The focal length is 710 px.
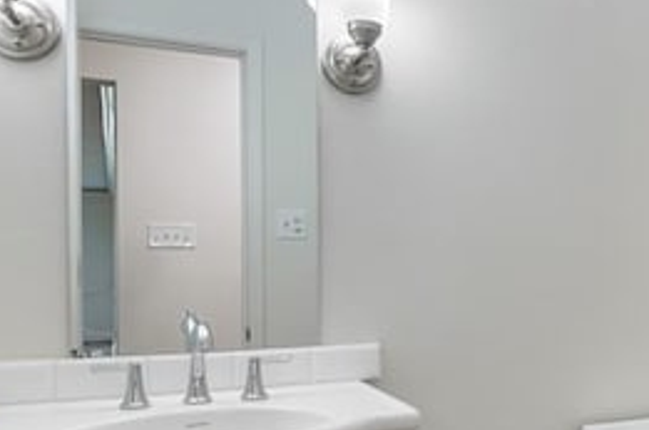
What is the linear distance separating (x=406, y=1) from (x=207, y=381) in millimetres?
912

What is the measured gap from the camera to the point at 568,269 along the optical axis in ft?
5.35

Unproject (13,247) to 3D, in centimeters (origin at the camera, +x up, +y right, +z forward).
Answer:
(-7, -54, 145)

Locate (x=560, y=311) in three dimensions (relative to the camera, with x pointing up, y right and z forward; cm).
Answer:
(-23, 57, 162)

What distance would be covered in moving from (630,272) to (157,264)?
1094 mm

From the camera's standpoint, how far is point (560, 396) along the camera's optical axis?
5.26 feet

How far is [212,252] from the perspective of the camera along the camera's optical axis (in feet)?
5.06

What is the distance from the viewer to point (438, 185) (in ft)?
5.20

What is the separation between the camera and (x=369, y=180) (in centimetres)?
156

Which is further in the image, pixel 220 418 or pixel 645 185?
pixel 645 185

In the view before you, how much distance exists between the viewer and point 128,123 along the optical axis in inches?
60.2

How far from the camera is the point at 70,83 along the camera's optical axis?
1.50m

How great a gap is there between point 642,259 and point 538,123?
45cm

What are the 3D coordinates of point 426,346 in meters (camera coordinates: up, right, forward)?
(-0.30, 0.23, 1.55)

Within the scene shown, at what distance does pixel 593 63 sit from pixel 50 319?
51.5 inches

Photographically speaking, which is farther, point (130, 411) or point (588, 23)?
point (588, 23)

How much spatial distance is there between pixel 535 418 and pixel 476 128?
70 cm

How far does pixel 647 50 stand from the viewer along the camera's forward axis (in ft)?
5.65

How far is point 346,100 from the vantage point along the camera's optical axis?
1.57 meters

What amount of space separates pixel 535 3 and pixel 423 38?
308mm

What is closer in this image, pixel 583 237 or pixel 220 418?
pixel 220 418
